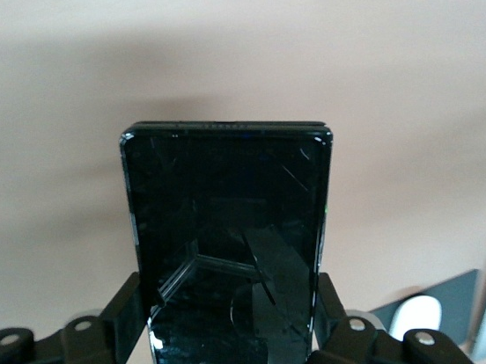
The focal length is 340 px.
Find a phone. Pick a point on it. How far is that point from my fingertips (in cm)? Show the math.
Where the fingertips would meet: pixel (229, 285), depth ≈ 16.4 cm
Phone: pixel (227, 196), depth ≈ 12.0 cm
Forward = object depth - fingertip depth = 12.0 - 16.4 = -4.4 cm
Right of the fingertips ≈ 0.2 cm
Down from the fingertips ≈ -4.8 cm
Total distance = √(forward² + right² + down²) = √((-4.4)² + 0.2² + (-4.8)²) = 6.5 cm
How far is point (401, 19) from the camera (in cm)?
28.1
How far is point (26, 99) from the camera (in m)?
0.229
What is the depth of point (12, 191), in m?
0.253
